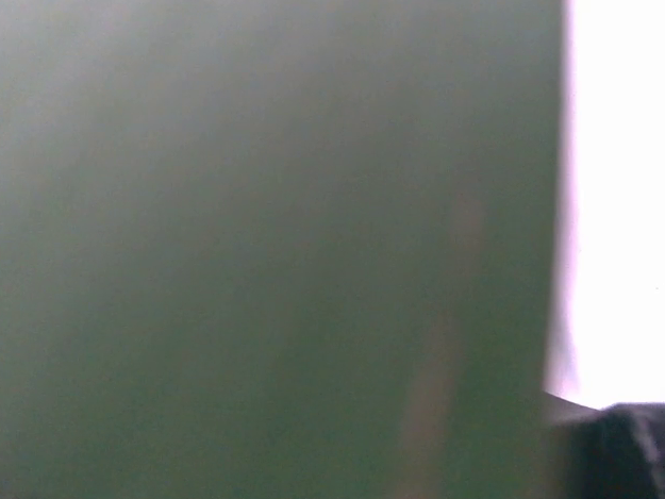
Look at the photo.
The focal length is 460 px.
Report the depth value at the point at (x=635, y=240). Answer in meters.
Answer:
0.202 meters
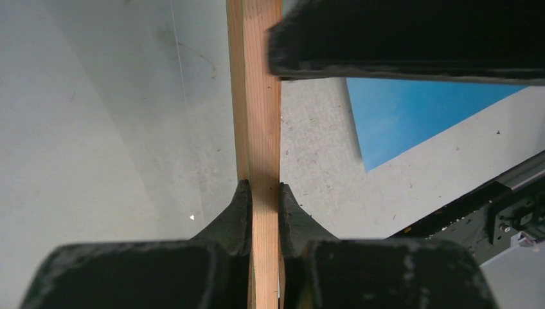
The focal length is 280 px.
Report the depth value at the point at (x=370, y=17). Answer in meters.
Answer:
0.072 meters
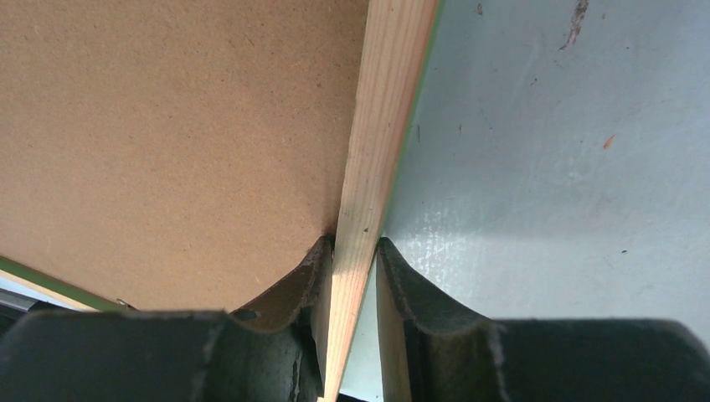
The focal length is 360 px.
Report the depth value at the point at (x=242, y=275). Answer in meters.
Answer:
0.196 meters
